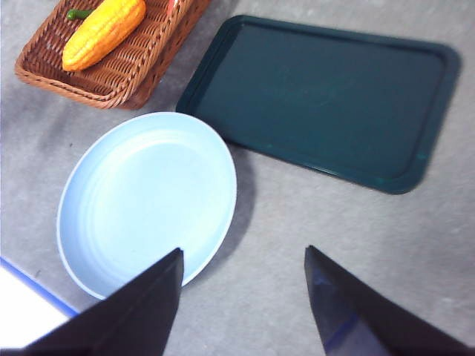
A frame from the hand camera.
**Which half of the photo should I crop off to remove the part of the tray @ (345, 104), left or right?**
right

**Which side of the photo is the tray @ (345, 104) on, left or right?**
right

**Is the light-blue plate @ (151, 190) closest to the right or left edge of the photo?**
left

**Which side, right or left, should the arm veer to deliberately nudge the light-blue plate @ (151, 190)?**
left

